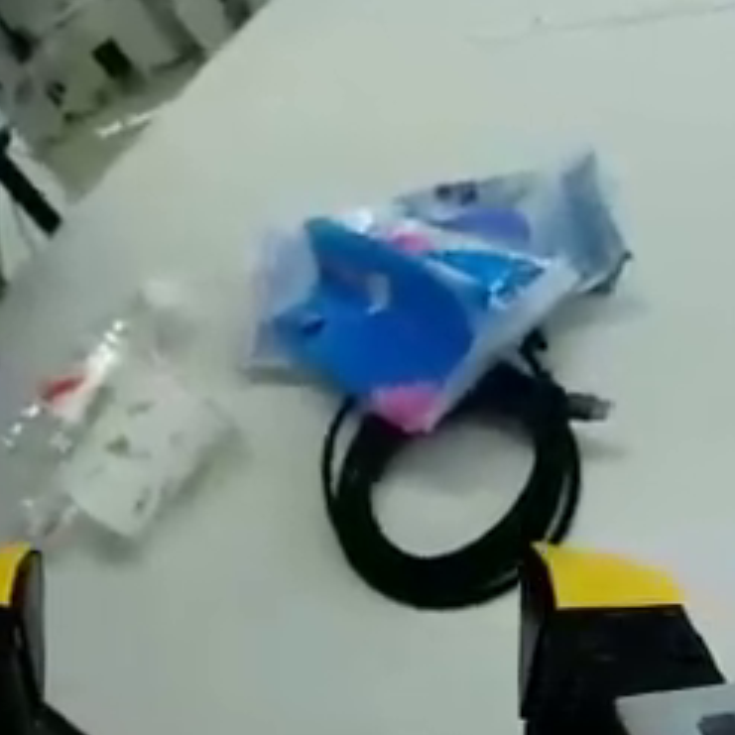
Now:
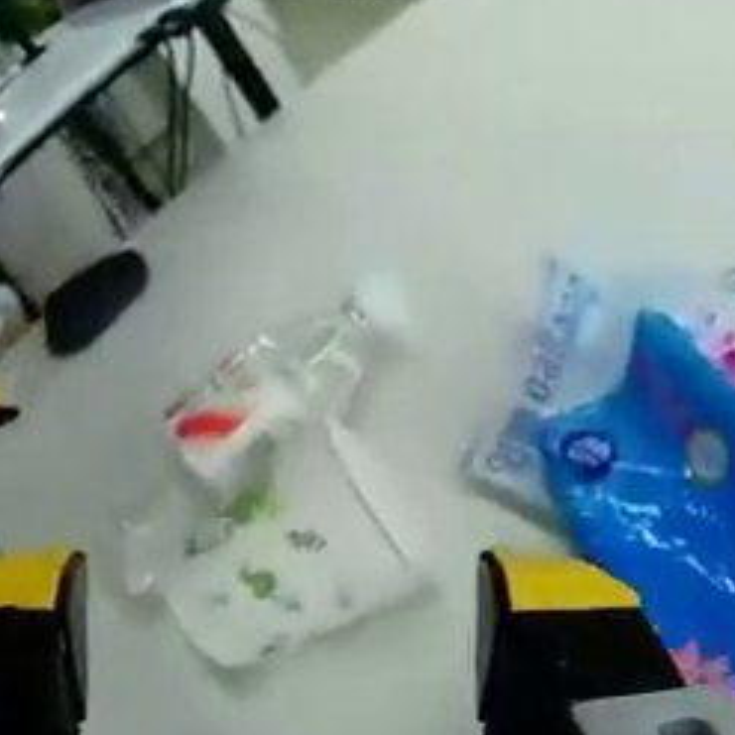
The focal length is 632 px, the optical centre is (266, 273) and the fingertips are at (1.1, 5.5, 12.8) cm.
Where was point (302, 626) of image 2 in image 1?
[157, 474]
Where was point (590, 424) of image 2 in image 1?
[305, 305]
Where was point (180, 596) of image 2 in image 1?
[68, 480]
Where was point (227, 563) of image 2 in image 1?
[96, 444]
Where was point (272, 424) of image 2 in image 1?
[104, 376]
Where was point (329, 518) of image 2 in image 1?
[155, 394]
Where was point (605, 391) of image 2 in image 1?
[310, 284]
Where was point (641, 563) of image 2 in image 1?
[354, 360]
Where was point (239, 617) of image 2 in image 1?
[113, 478]
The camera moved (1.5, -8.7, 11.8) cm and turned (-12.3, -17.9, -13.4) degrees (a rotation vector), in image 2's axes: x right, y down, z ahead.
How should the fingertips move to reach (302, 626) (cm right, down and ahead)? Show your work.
Match in image 1: (157, 474)
Lens distortion: too large to triangulate
Estimated depth ≈ 18.0 cm
Right of the camera ≈ 1.1 cm
Down from the camera ≈ 11.3 cm
Offset = (right, down, depth) - fingertips = (1.1, 11.3, 18.0) - (1.1, 5.5, 12.8) = (0.0, 5.8, 5.2) cm
Is that point where the fingertips would close? no
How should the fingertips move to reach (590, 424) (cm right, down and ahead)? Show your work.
Match in image 1: (305, 305)
Lens distortion: too large to triangulate
Estimated depth ≈ 19.0 cm
Right of the camera ≈ 11.0 cm
Down from the camera ≈ 5.1 cm
Offset = (right, down, depth) - fingertips = (11.0, 5.1, 19.0) - (1.1, 5.5, 12.8) = (9.9, -0.4, 6.2) cm
Is that point where the fingertips would close? no
